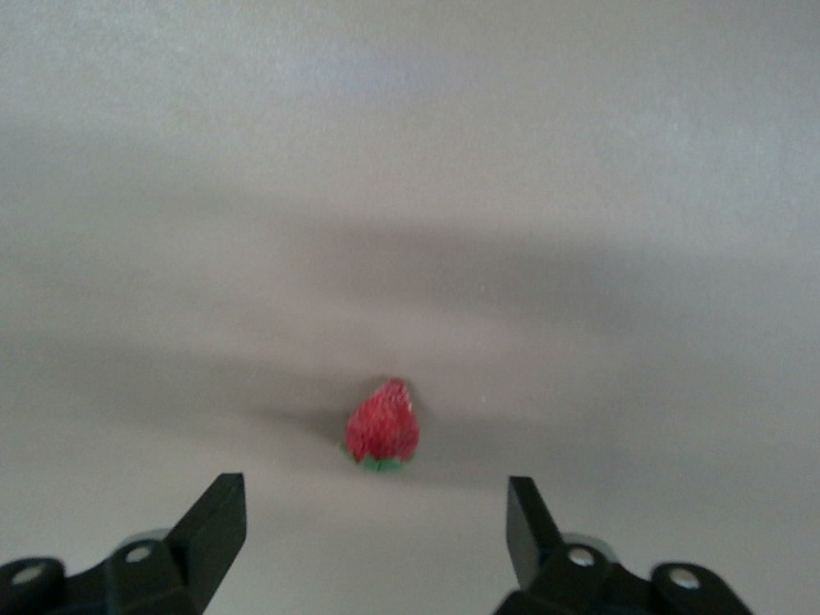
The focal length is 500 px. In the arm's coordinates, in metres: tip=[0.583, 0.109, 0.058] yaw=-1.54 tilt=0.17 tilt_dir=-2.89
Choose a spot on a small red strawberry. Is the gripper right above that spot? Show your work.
Small red strawberry: pixel (382, 429)
Going straight down, the gripper lands at: (381, 433)
Offset right in the picture: about 0.000 m
Offset up in the picture: about 0.001 m
Picture right, in the arm's axes = (cos(yaw), sin(yaw)) = (cos(-1.54), sin(-1.54)) = (0.031, -1.000)
Picture up, in the arm's axes = (-sin(yaw), cos(yaw)) = (1.000, 0.031)
Move = offset right * picture right + offset up * picture up = 0.000 * (0.031, -1.000) + 0.001 * (1.000, 0.031) = (0.001, 0.000) m
Target = tip + move = (0.583, 0.109) + (0.001, 0.000) = (0.584, 0.109) m
Distance to move = sqrt(0.001^2 + 0.000^2) = 0.001 m
Lined up (within 0.02 m)? 0.001 < 0.02, so yes
